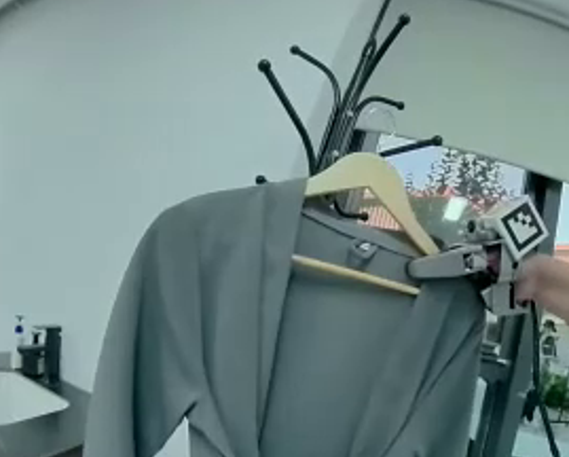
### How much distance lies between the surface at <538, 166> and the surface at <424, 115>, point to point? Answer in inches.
16.0 inches.

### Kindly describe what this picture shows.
A grey garment on a wooden hanger is shown in front of a black coat stand, with a gripper bearing a square black-and-white marker at its shoulder.

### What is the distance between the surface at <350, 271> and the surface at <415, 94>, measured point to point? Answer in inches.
34.1 inches.

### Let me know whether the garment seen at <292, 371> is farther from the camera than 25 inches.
No.

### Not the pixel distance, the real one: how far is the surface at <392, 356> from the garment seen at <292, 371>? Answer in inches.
5.3 inches.

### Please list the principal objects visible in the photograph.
Grey garment, wooden hanger, black coat stand, gripper, basin, tap, window.

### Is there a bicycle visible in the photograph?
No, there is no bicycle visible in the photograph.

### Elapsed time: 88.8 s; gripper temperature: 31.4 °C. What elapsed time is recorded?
The recorded elapsed time is 88.8 s.

